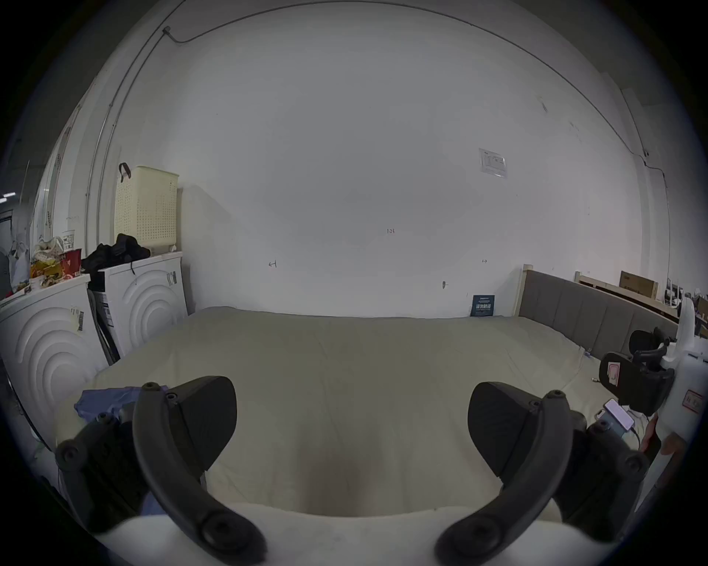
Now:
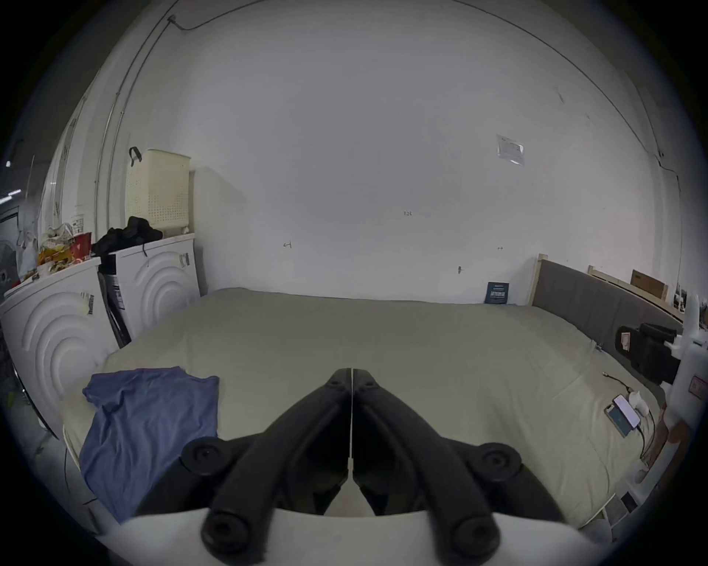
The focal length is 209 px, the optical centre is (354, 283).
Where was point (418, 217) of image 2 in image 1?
[402, 234]
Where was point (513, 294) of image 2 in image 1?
[499, 306]
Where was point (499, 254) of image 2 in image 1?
[484, 267]
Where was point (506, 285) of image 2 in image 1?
[491, 297]
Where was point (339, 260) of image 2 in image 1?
[324, 278]
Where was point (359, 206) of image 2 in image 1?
[343, 224]
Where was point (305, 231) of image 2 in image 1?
[290, 250]
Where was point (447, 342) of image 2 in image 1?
[432, 358]
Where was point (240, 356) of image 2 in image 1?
[226, 376]
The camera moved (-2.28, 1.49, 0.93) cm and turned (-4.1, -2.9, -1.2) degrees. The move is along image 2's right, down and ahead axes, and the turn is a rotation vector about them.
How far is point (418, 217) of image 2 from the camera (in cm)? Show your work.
Match in image 1: (402, 234)
Lens distortion: small
Corrected for the turn = (402, 234) rotated by (4.1, 2.9, 1.2) degrees = (416, 218)
Parallax in x = 416 - 418 = -2 px, too small to triangulate
Depth ≈ 103.2 cm
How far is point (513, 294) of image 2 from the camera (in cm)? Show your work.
Match in image 1: (499, 306)
Lens distortion: too large to triangulate
Depth ≈ 111.7 cm
